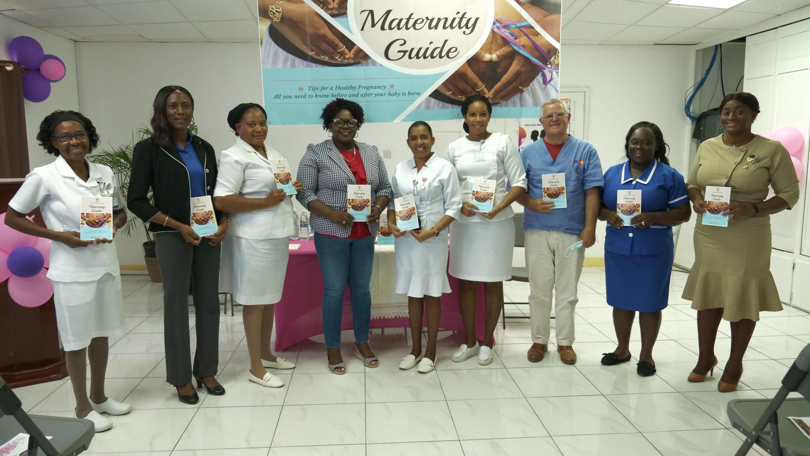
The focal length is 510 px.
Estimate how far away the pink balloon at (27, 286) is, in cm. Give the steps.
Endpoints: (8, 293), (52, 283)
True size ≈ 26.1 cm
Size in the image = sqrt((52 - 8)^2 + (293 - 283)^2) = 45 px
Depth = focal length * true size / size in the image = 510 * 26.1 / 45 = 295.8 cm
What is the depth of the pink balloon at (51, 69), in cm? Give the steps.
Endpoints: (39, 70), (65, 70)
True size ≈ 26.4 cm
Size in the image = 65 - 39 = 26 px
Depth = focal length * true size / size in the image = 510 * 26.4 / 26 = 517.8 cm
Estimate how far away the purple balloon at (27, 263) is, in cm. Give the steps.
Endpoints: (6, 261), (43, 261)
True size ≈ 21.0 cm
Size in the image = 43 - 6 = 37 px
Depth = focal length * true size / size in the image = 510 * 21.0 / 37 = 289.5 cm
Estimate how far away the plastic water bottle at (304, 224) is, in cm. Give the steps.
Endpoints: (304, 209), (304, 240)
True size ≈ 24.6 cm
Size in the image = 240 - 209 = 31 px
Depth = focal length * true size / size in the image = 510 * 24.6 / 31 = 404.7 cm
